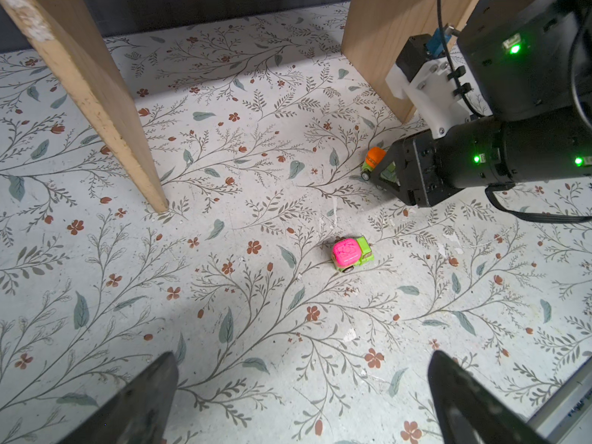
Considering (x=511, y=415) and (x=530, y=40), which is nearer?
(x=511, y=415)

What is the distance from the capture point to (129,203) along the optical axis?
307mm

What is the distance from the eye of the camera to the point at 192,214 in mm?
308

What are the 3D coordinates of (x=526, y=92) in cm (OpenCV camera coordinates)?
(14.1, -7.4, 15.0)

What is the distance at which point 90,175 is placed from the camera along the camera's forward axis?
0.319 m

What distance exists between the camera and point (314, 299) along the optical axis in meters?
0.277

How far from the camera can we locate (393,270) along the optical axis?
30.0cm

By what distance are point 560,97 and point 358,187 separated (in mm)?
217

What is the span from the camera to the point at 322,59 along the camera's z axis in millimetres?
468

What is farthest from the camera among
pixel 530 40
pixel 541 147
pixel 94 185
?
pixel 94 185

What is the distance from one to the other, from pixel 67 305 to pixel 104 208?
4.06 inches

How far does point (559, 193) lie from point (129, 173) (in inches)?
22.78

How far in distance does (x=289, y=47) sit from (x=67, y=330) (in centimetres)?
50.8

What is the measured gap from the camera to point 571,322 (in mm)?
290

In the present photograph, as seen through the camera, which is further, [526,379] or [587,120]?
[526,379]

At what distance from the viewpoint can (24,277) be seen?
0.857 feet

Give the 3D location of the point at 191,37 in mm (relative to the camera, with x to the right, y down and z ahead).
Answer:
(-186, -310, 459)

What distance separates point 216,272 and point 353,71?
16.10 inches

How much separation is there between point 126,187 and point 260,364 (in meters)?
0.251

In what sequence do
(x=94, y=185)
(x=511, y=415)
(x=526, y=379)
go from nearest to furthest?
(x=511, y=415), (x=526, y=379), (x=94, y=185)

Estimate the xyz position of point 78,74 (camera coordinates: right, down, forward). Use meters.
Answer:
(-0.137, -0.087, 0.163)

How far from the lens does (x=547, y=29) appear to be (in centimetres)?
12.9

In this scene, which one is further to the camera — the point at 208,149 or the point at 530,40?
the point at 208,149
